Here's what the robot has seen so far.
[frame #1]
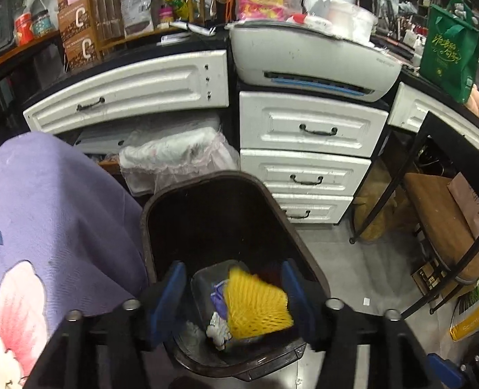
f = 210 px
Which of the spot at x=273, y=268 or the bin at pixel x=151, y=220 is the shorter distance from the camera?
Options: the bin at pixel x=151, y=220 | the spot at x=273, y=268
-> the bin at pixel x=151, y=220
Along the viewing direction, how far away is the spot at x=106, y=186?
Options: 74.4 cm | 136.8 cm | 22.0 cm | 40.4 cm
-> 22.0 cm
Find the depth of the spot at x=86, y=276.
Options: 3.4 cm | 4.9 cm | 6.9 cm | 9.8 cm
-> 9.8 cm
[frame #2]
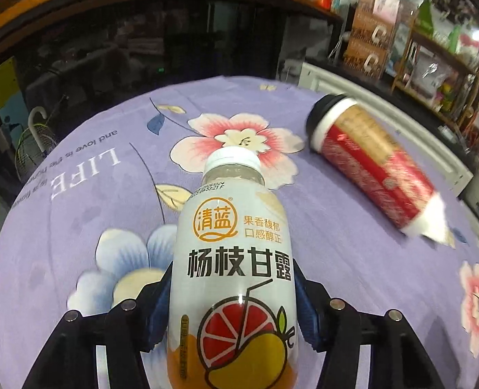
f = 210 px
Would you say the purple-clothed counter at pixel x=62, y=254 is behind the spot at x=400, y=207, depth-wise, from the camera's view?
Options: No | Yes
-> No
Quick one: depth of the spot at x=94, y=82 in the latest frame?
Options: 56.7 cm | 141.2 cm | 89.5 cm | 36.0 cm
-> 89.5 cm
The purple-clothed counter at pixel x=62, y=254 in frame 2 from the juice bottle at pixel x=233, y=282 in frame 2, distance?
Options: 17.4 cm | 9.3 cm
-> 17.4 cm
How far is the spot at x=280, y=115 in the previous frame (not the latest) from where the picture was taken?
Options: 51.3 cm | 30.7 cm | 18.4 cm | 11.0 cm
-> 51.3 cm
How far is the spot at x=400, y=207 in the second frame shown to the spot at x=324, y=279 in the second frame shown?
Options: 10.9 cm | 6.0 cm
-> 10.9 cm
